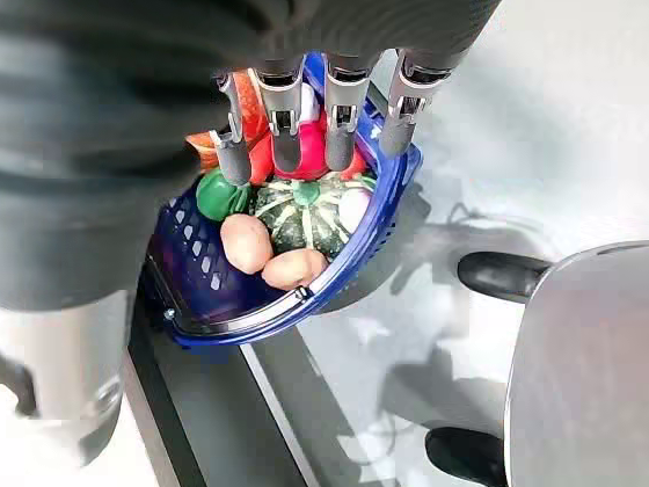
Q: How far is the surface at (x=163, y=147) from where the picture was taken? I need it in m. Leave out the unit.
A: 0.05
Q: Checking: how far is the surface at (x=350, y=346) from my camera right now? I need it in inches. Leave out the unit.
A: 25
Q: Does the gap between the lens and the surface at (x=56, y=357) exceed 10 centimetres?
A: No.
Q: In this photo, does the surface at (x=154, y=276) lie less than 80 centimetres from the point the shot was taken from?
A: Yes.
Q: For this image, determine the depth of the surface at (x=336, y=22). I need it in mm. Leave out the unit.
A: 73
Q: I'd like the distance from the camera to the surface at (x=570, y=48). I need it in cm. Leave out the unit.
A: 58
